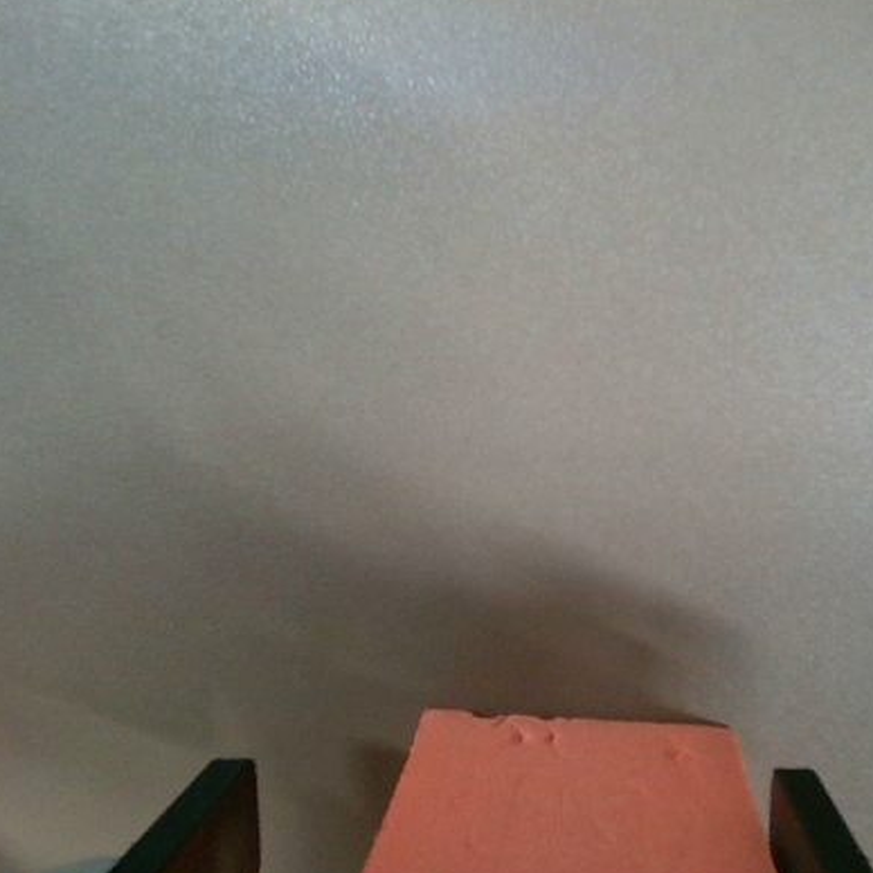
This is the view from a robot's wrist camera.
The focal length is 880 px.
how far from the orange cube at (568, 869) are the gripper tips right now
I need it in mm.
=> 36 mm
